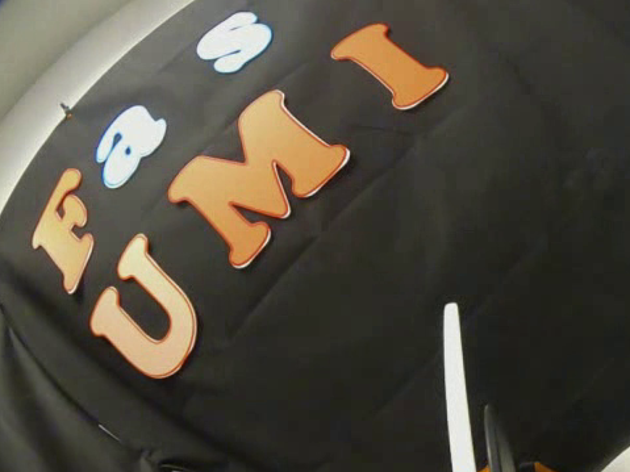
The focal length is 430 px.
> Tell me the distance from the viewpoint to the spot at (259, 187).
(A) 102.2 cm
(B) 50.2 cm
(A)
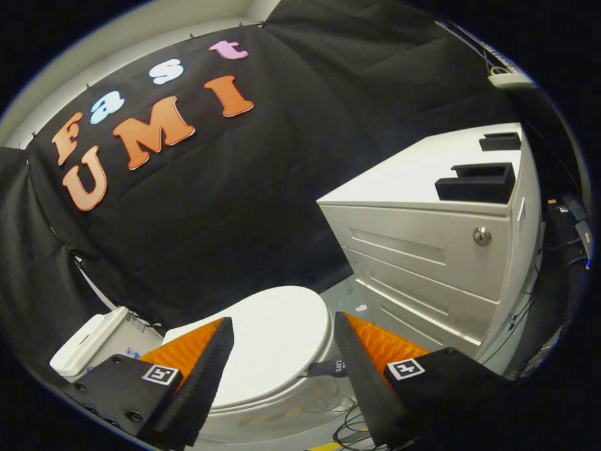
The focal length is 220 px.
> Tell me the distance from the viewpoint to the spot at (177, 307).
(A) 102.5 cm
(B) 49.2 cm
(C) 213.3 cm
(A)
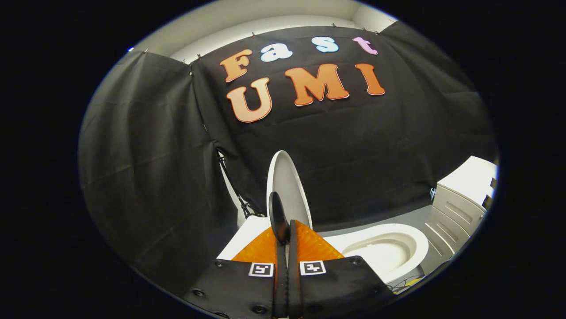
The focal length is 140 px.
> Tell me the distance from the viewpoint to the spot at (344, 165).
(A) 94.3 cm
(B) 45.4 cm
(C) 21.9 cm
(A)
